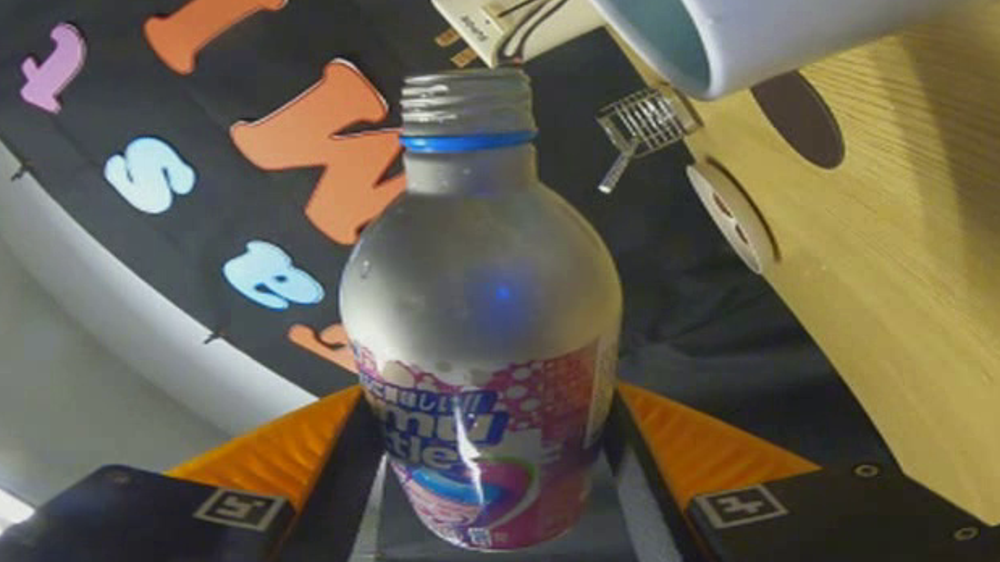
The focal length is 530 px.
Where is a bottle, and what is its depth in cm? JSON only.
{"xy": [482, 286], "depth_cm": 9.9}
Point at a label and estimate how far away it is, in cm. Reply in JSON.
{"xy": [488, 428], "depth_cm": 10.5}
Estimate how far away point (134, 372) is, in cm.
151.1
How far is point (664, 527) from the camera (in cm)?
7.7
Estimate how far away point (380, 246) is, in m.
0.11
